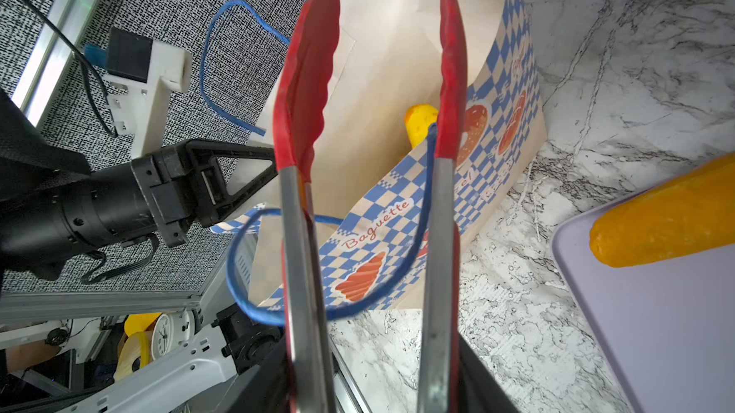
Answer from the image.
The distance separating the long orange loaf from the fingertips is 12.3 inches.
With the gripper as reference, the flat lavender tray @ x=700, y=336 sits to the right.
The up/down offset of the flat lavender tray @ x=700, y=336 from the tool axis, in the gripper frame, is 5.6 inches down.
